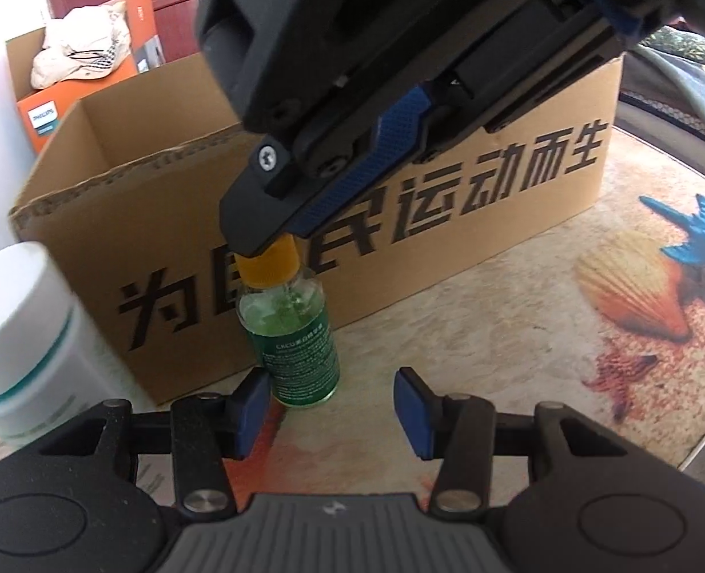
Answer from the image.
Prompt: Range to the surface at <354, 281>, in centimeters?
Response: 19.0

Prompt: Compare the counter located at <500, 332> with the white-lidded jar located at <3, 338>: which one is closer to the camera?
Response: white-lidded jar

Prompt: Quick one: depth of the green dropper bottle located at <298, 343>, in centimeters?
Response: 14.1

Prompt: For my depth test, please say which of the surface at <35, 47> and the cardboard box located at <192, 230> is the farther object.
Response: surface at <35, 47>

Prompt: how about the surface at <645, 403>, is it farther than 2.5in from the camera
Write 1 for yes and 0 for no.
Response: 1

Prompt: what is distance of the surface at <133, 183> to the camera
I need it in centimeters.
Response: 11.9

